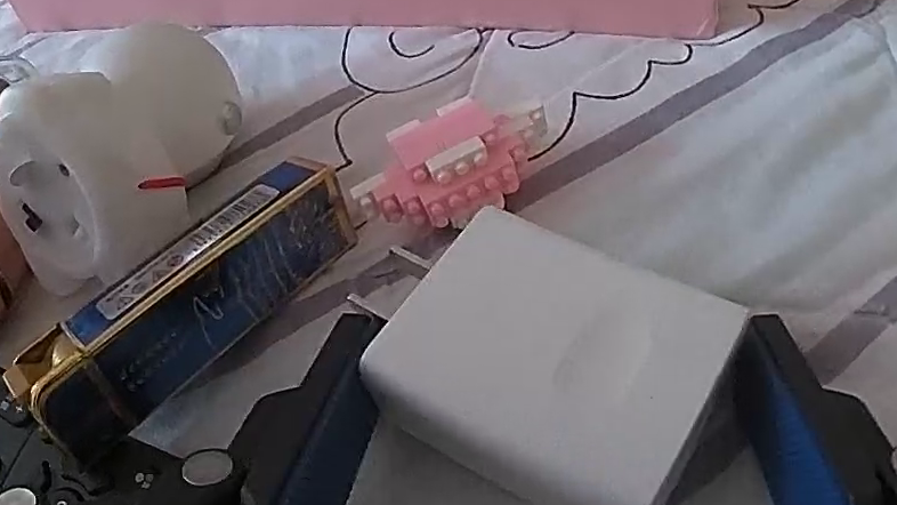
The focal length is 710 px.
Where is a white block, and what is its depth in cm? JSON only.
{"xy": [565, 373], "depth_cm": 9.9}
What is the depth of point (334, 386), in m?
0.09
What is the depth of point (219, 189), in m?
0.16
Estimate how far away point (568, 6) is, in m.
0.18
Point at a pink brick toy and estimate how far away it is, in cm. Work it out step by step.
Position in the image: (457, 161)
Opposite edges: (445, 226), (449, 104)
Span in the image = √((449 − 445)² + (226 − 104)²) = 122 px
Physical span ≈ 2.5 cm
Distance = focal length × physical span ÷ span in the image = 710 × 2.5 ÷ 122 = 14.5 cm
